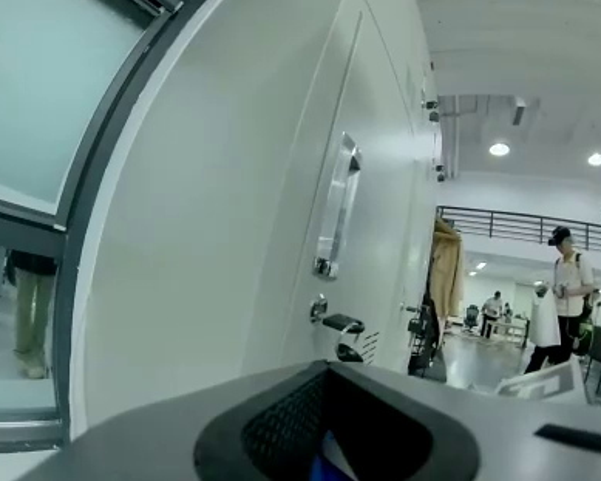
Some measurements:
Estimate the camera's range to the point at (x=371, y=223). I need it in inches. 9.2 in.
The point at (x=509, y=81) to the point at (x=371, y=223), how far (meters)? 2.014 m
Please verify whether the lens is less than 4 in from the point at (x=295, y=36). nope
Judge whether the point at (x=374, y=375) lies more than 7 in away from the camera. nope
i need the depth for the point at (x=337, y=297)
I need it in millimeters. Maybe 186 mm.
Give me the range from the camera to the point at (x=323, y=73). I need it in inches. Close to 5.4 in.
